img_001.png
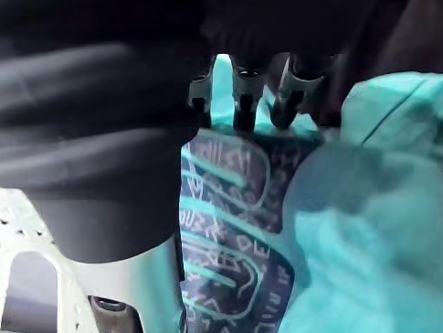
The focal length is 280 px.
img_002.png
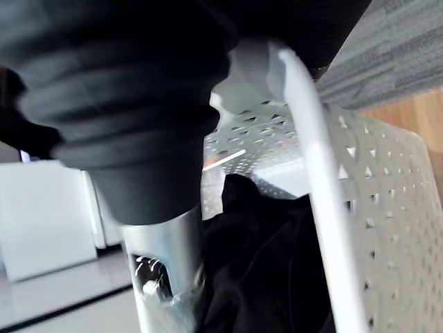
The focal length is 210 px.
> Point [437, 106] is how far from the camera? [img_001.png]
Roughly 13.9 centimeters.
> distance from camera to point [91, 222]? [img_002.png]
Roughly 43.7 centimeters.
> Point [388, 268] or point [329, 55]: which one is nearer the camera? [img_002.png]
Point [388, 268].
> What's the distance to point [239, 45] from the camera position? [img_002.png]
Roughly 6.4 centimeters.
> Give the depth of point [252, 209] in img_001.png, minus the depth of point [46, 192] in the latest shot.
-26.0 centimeters.
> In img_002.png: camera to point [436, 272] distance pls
Roughly 9.2 centimeters.
